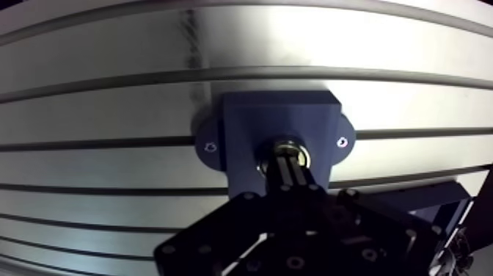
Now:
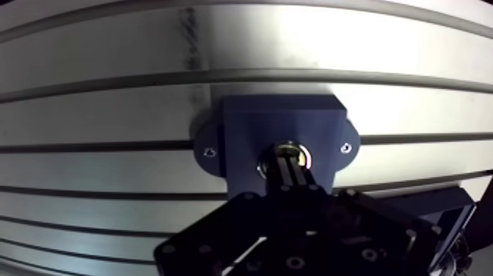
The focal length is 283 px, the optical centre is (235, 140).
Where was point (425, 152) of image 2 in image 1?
[420, 147]
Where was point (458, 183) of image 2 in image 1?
[454, 177]
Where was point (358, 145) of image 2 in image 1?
[353, 140]
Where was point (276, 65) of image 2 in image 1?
[273, 63]
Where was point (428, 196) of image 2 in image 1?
[425, 190]
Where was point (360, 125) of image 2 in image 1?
[355, 120]
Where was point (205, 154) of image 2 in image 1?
[206, 149]
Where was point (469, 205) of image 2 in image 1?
[466, 199]
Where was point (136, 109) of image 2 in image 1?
[139, 106]
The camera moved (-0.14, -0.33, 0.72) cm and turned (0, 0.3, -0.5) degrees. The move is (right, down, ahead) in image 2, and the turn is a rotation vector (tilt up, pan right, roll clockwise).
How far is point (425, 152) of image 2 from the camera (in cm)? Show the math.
Same point in image 1: (420, 147)
Lens distortion: too large to triangulate
Estimated depth ≈ 20.7 cm
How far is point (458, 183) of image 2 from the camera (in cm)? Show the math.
Same point in image 1: (454, 177)
Lens distortion: too large to triangulate
Estimated depth ≈ 23.0 cm
